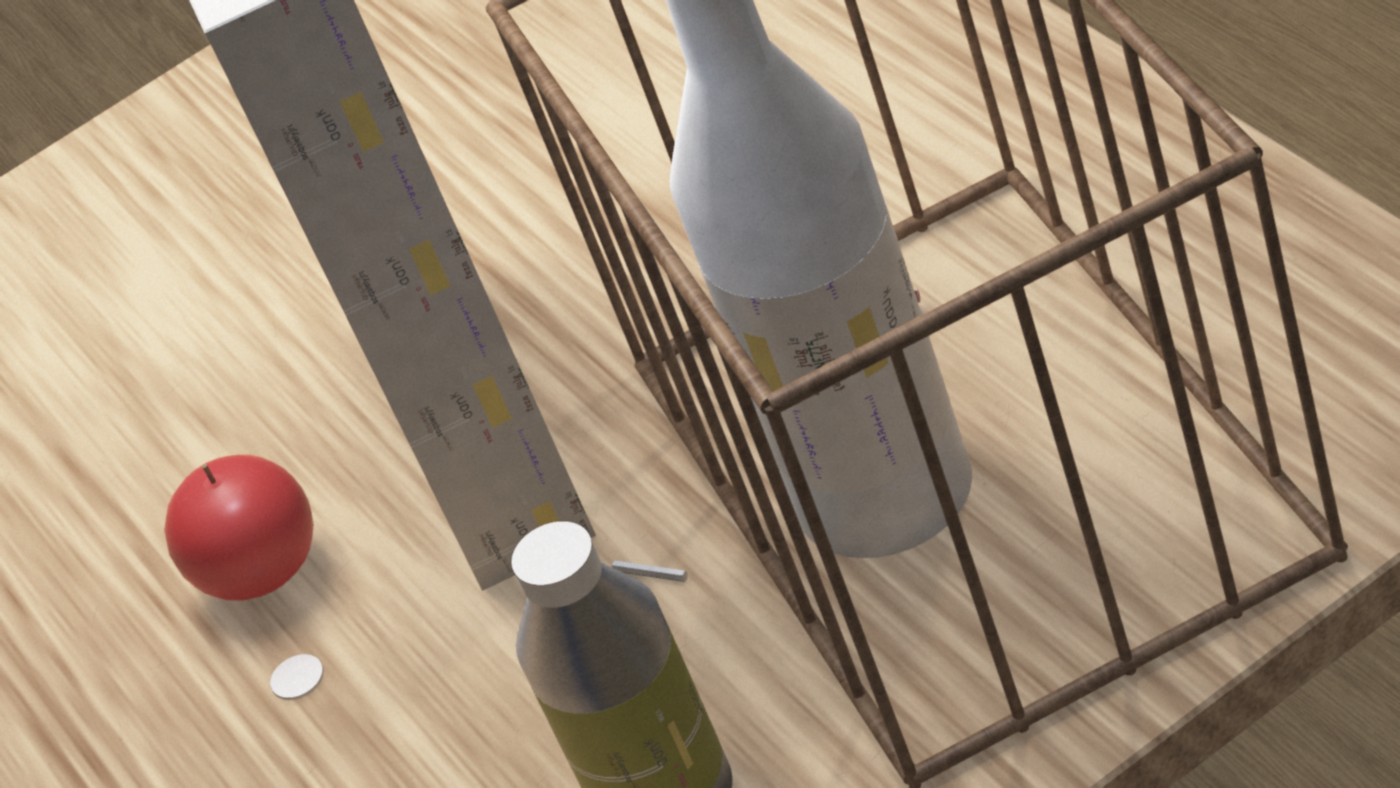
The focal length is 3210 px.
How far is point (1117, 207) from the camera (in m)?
1.42
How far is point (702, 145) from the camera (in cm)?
118.5
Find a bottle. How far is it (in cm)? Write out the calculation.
Pixel: (609, 670)
Edges: (538, 700), (674, 640)
Apparent size = sqrt((674 - 538)^2 + (700 - 640)^2) = 149 px
Real size ≈ 5.5 cm
Distance = focal length * real size / apparent size = 3210 * 5.5 / 149 = 118.5 cm
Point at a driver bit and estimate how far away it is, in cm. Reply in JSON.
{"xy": [650, 571], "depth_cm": 133.8}
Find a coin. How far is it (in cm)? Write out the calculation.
Pixel: (297, 677)
Edges: (273, 692), (319, 662)
Apparent size = sqrt((319 - 273)^2 + (692 - 662)^2) = 55 px
Real size ≈ 2.3 cm
Distance = focal length * real size / apparent size = 3210 * 2.3 / 55 = 134.2 cm
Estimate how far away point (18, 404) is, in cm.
154.2
